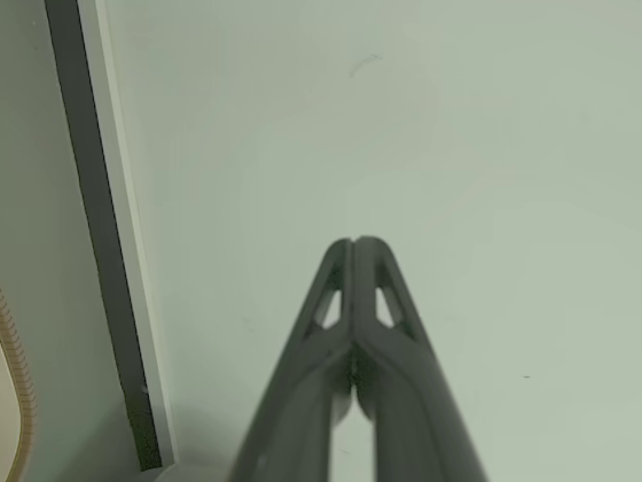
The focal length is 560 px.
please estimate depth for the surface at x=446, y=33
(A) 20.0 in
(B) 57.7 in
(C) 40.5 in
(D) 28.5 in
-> (A) 20.0 in
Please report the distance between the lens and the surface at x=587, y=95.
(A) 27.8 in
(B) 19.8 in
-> (B) 19.8 in
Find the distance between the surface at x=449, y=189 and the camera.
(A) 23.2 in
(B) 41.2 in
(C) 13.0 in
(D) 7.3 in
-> (A) 23.2 in
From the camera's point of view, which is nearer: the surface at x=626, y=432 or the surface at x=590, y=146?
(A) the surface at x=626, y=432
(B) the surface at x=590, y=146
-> (B) the surface at x=590, y=146
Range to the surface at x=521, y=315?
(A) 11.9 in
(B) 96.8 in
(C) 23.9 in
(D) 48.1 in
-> (C) 23.9 in
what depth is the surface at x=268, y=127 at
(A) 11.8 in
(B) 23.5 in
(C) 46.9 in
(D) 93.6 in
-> (B) 23.5 in
